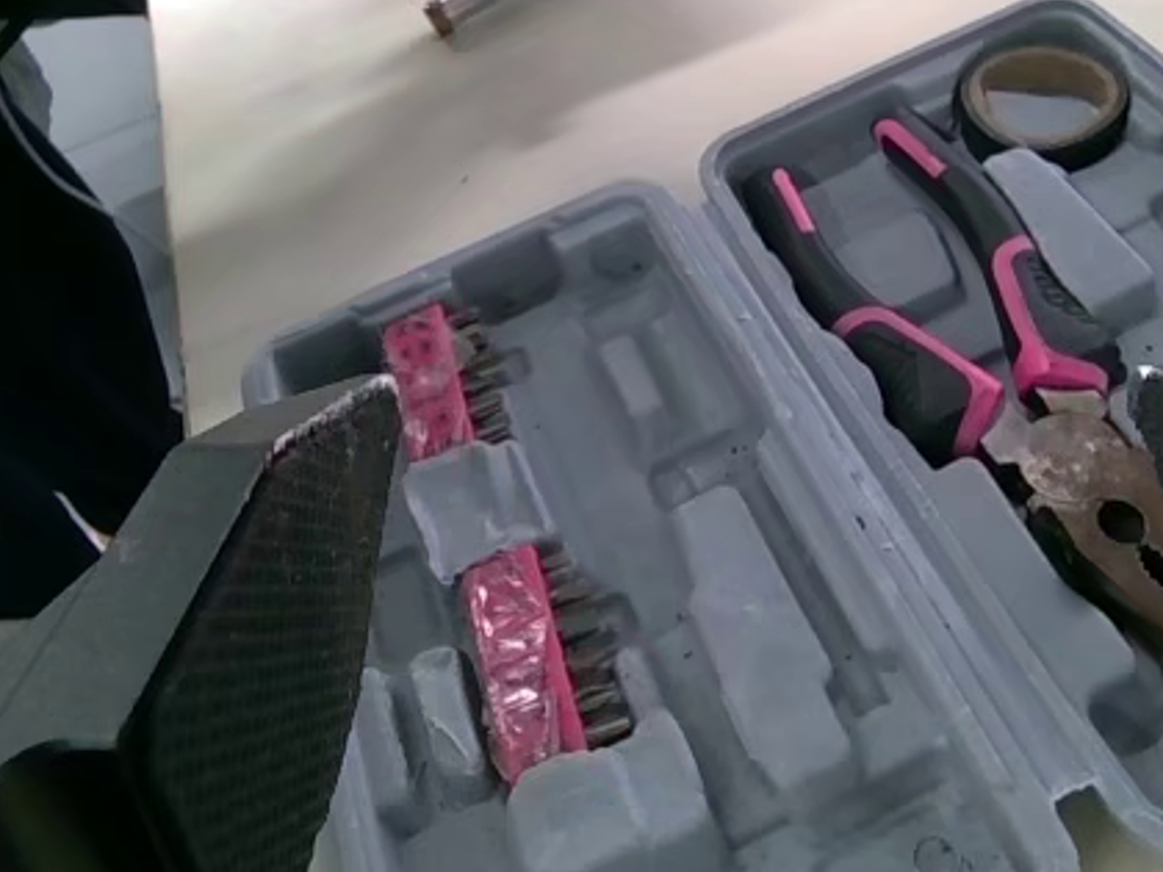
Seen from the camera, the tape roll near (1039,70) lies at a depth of 288 mm.
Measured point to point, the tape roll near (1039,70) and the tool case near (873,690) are 174 mm apart.
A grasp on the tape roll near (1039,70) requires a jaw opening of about 42 mm.
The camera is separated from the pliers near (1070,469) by 212 mm.
